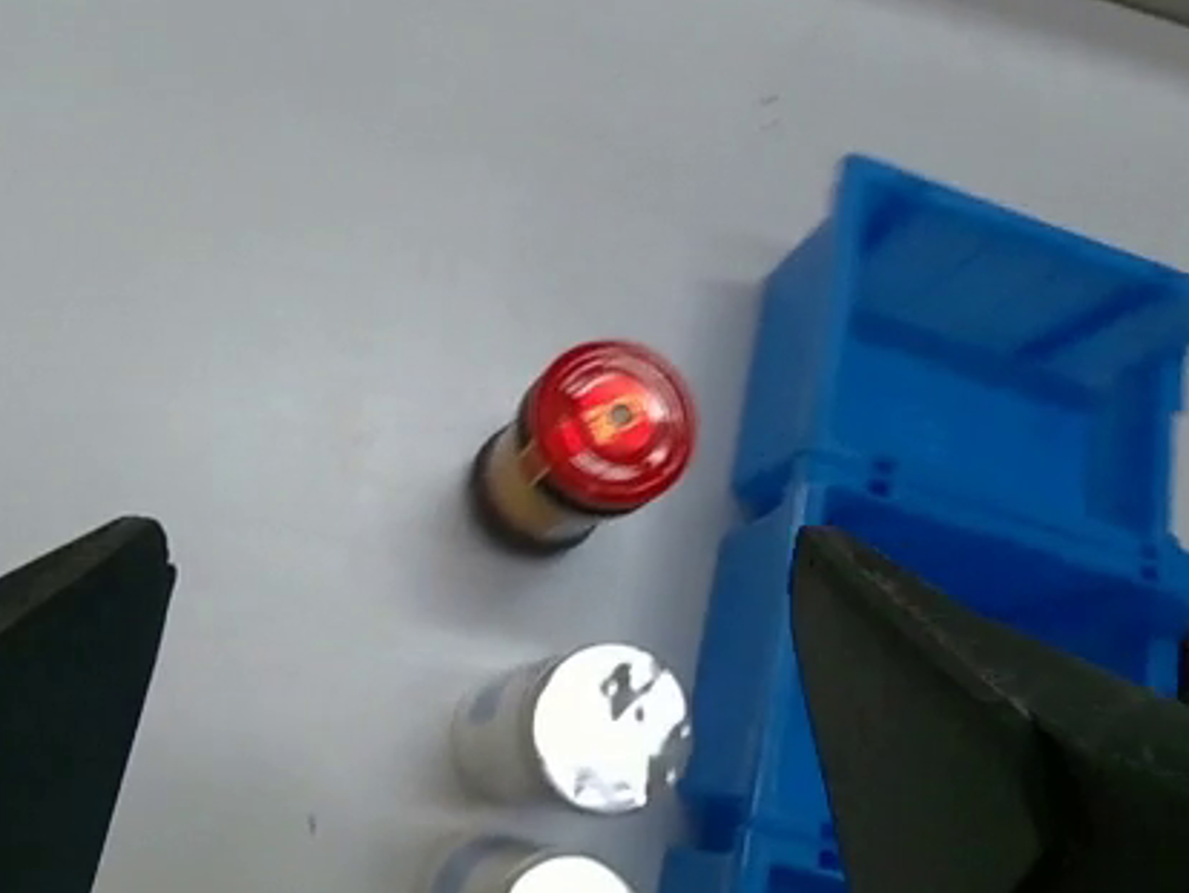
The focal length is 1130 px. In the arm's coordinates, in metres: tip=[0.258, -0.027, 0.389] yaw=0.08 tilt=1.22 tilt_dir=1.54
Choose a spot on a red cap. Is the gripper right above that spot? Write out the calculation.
Red cap: at (598, 432)
Going straight down, the gripper lands at: (268, 716)
Gap right in the picture ≈ 0.106 m
Gap up in the picture ≈ 0.099 m
Picture right, in the arm's axes = (cos(yaw), sin(yaw)) = (cos(0.08), sin(0.08)) = (0.997, 0.080)
Picture up, in the arm's axes = (-sin(yaw), cos(yaw)) = (-0.080, 0.997)
Move = gap right * picture right + gap up * picture up = 0.106 * (0.997, 0.080) + 0.099 * (-0.080, 0.997) = (0.098, 0.107) m
New position = tip + move = (0.258, -0.027) + (0.098, 0.107) = (0.356, 0.080) m
Length of the move = sqrt(0.098^2 + 0.107^2) = 0.145 m
Lined up (within 0.02 m)? 0.145 >= 0.02, so no
